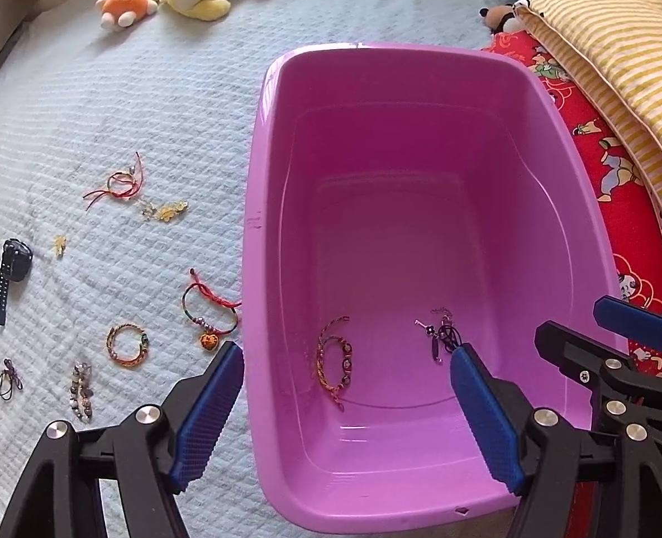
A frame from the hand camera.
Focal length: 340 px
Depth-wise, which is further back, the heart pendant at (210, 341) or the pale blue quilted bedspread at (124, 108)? The pale blue quilted bedspread.
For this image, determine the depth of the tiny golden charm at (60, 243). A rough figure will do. 15in.
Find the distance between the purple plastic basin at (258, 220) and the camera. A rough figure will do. 8in.
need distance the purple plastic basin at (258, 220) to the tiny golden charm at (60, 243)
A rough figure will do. 16in.
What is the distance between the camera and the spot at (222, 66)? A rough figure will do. 19in.
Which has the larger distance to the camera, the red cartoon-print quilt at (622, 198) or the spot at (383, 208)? The spot at (383, 208).
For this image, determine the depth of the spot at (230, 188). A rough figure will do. 16in.
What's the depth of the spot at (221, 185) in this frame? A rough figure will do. 16in.
